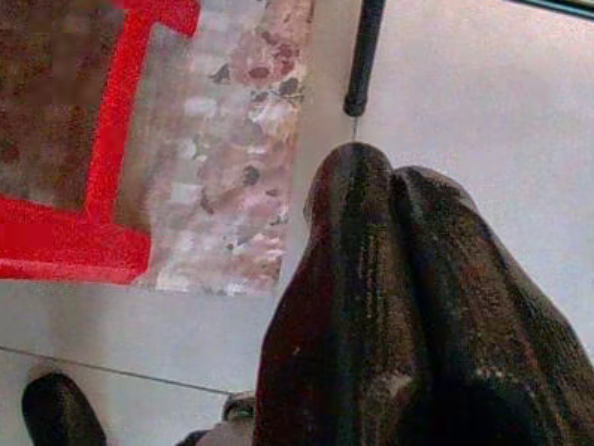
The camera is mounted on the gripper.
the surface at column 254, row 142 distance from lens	25 in.
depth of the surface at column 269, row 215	25 in.
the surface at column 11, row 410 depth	25 in.
